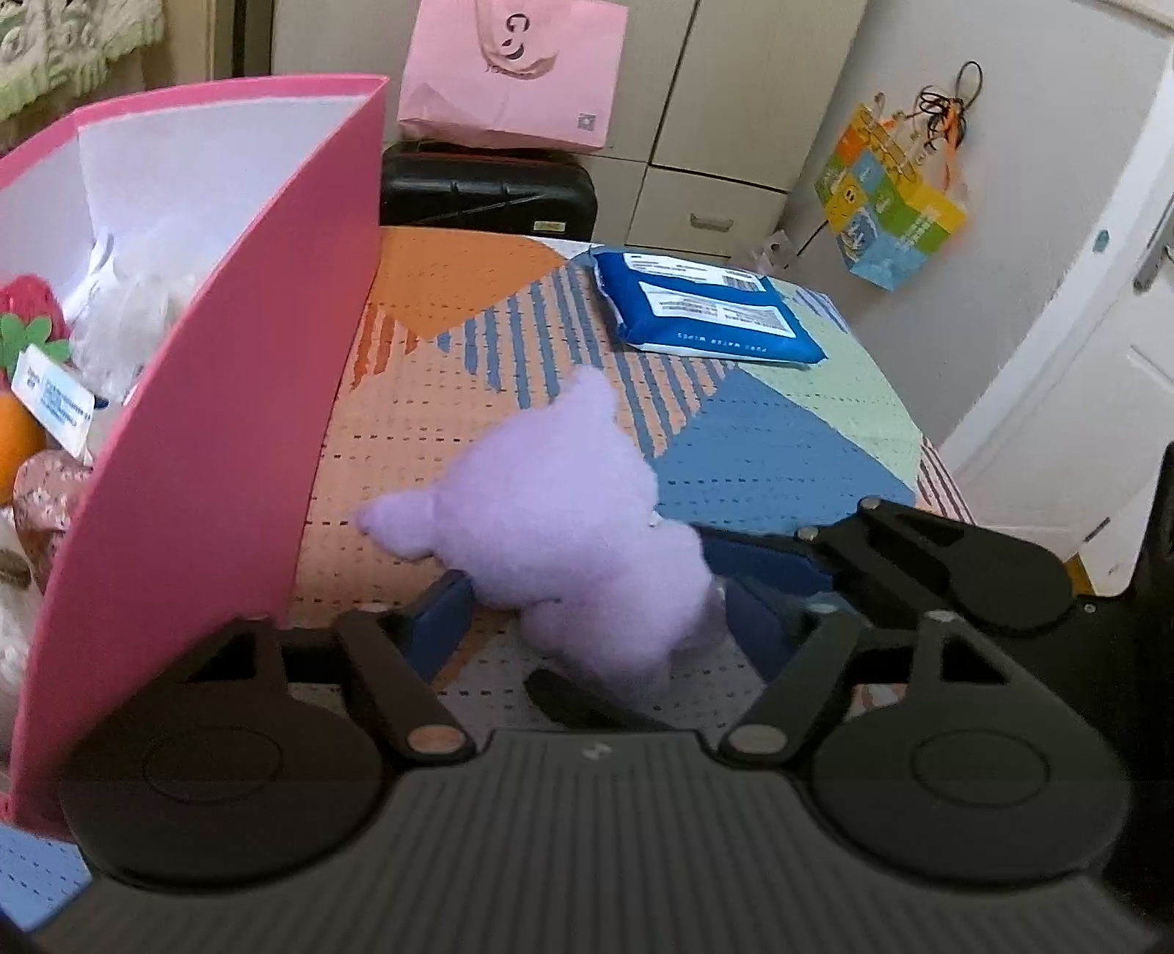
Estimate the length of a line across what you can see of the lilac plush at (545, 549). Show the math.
Actual size ~ 9.1 cm
Edges: (476, 441), (638, 695)
Size in pixels = sqrt((638 - 476)**2 + (695 - 441)**2) = 301 px
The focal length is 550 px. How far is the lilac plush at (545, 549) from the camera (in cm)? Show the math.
Distance = focal length * actual size / size in pixels = 550 * 9.1 / 301 = 16.6 cm
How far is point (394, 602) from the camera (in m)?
0.164
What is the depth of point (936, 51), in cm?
61.0
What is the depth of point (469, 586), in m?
0.147
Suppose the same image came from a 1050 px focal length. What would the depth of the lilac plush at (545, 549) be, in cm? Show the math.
Distance = focal length * actual size / size in pixels = 1050 * 9.1 / 301 = 31.7 cm
